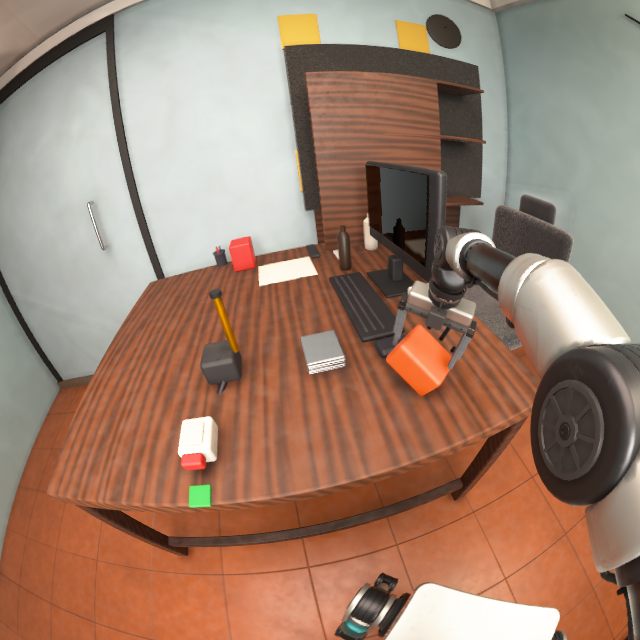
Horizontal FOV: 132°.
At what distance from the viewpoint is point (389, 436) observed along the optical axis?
54.0cm

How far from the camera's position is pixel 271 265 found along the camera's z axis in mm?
1341

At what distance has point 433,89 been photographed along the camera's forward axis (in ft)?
3.327

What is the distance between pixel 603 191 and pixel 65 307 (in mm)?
3629

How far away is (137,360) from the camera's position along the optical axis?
0.836 metres

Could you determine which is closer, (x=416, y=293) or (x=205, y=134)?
(x=416, y=293)

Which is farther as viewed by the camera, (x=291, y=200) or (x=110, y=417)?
(x=291, y=200)

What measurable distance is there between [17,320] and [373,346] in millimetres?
2810

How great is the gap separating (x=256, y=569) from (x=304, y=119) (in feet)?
7.105

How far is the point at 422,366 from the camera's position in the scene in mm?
564

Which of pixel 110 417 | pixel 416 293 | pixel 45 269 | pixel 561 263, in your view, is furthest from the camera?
pixel 45 269

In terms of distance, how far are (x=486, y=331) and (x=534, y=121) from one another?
170.5cm

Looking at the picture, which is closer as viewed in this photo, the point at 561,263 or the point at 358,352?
the point at 561,263

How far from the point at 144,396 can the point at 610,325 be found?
94.5 centimetres

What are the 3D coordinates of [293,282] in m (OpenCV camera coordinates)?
(-0.112, -0.159, 1.168)

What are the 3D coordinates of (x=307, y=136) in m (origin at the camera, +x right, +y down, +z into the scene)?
(-0.067, -0.988, 1.271)

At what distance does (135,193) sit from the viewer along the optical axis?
4.042ft

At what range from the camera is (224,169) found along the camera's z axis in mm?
1317

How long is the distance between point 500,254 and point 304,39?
5.365 feet

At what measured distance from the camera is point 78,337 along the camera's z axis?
5.309ft

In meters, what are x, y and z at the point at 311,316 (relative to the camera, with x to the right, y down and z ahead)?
(-0.029, -0.012, 0.942)

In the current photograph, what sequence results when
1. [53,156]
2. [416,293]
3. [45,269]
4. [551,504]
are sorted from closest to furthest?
[416,293]
[551,504]
[53,156]
[45,269]

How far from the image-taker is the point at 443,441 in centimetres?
50.6
